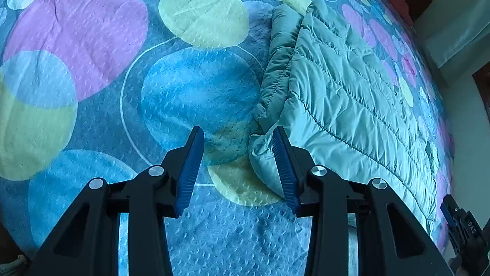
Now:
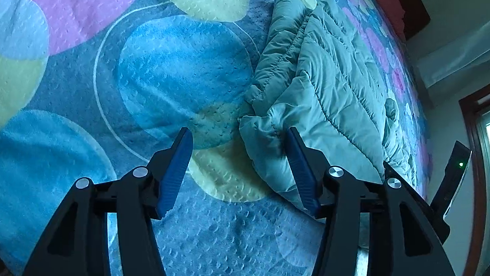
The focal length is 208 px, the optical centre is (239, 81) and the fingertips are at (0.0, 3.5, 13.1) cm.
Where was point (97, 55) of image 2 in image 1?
[120, 96]
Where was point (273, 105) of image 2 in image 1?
[276, 122]
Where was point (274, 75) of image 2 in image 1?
[276, 92]
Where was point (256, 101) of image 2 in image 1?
[262, 119]
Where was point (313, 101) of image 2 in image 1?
[305, 117]
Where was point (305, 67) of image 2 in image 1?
[293, 88]
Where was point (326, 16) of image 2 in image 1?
[316, 21]
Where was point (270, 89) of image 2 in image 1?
[272, 106]
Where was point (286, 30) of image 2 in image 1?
[284, 46]
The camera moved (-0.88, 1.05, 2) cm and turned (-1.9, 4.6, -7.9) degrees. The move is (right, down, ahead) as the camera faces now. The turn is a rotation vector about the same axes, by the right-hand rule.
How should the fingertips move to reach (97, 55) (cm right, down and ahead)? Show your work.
Same point in image 1: (120, 96)
Lens distortion: too large to triangulate
Depth by eye: about 11.1 cm
Right of the camera: about -9.2 cm
Down from the camera: about -1.7 cm
From the fingertips = (right, down, depth) - fingertips = (-9.2, -1.7, 11.1) - (0.0, 3.5, 13.1) = (-9.2, -5.2, -2.0) cm
Would the fingertips close on that exact spot? no
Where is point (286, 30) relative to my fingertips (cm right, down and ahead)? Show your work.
Same point in image 1: (284, 46)
Lens distortion: too large to triangulate
Depth by eye: about 20.1 cm
Right of the camera: about 4.8 cm
Down from the camera: about -5.1 cm
From the fingertips = (right, down, depth) - fingertips = (4.8, -5.1, 20.1) - (0.0, 3.5, 13.1) = (4.8, -8.6, 7.0) cm
Would the fingertips close on that exact spot? no
